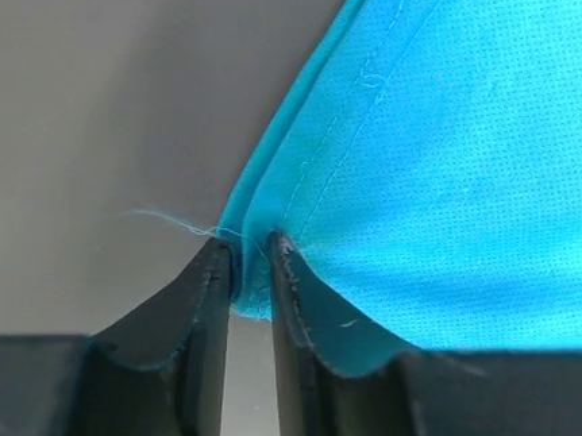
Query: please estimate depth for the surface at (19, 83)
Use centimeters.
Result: Around 12.8 centimeters.
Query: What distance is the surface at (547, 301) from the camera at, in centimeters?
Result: It's 16.4 centimeters away.
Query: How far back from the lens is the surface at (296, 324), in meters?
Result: Around 0.087 meters.
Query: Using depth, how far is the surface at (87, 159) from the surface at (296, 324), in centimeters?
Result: Somewhere around 8.2 centimeters.
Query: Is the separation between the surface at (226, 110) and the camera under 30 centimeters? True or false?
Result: True
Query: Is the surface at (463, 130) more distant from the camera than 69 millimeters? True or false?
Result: True
